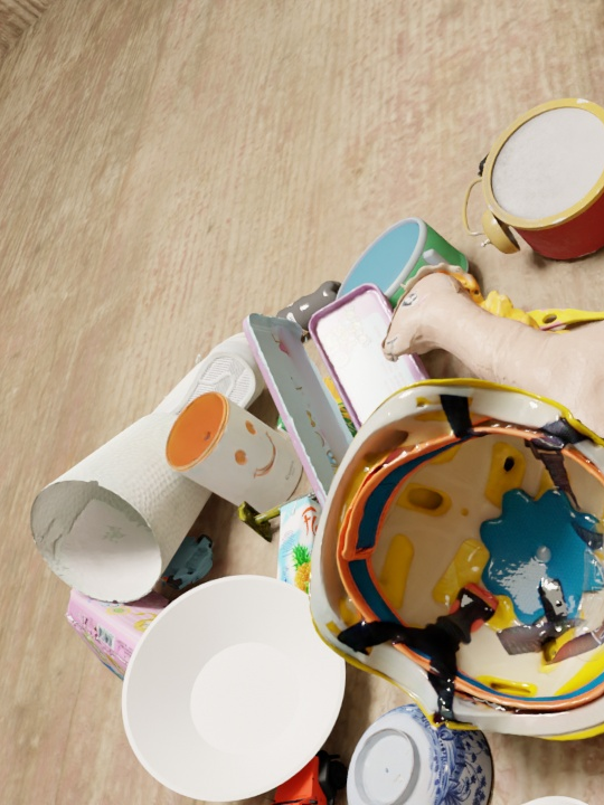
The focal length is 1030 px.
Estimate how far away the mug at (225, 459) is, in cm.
97.0
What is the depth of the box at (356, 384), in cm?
82.8
